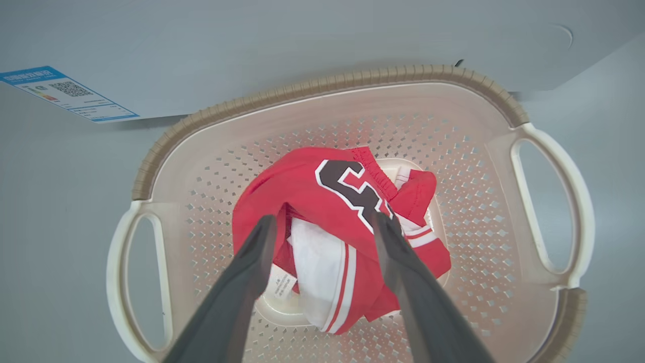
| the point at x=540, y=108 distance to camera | 35.9 centimetres |
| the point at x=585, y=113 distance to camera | 37.1 centimetres |
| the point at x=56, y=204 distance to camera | 26.6 centimetres |
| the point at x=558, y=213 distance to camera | 34.9 centimetres |
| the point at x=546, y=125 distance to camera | 35.9 centimetres |
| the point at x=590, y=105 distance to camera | 37.3 centimetres |
